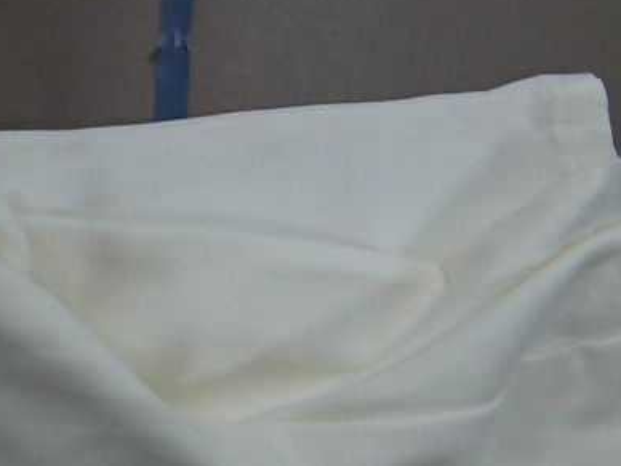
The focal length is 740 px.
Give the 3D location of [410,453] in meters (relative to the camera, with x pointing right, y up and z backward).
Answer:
(0.028, -0.063, -0.214)

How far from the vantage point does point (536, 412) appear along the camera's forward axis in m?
0.246

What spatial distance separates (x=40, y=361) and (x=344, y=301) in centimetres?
8.8

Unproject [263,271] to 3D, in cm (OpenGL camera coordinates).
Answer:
(-1.4, -1.1, -21.2)

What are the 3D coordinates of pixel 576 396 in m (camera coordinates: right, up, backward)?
(0.086, -0.053, -0.251)

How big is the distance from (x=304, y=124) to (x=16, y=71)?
0.085 meters

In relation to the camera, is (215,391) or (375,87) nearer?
(215,391)

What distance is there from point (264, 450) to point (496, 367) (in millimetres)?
77

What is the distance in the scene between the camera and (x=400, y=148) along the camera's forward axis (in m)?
0.240

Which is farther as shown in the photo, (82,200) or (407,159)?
(407,159)

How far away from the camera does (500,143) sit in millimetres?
251

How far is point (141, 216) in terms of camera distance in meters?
0.203

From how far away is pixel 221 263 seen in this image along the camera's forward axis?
0.208 metres

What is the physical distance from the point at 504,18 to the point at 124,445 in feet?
0.627

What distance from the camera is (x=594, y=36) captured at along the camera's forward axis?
0.282 meters

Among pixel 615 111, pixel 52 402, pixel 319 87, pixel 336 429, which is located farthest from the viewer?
pixel 615 111

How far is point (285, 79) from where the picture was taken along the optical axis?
23.2cm

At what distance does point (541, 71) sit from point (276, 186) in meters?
0.112

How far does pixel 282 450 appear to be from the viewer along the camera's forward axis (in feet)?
0.663

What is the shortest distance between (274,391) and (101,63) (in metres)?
0.106

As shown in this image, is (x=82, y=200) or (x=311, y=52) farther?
(x=311, y=52)

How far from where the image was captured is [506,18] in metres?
0.268

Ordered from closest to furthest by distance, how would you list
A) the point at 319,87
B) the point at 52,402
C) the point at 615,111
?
1. the point at 52,402
2. the point at 319,87
3. the point at 615,111
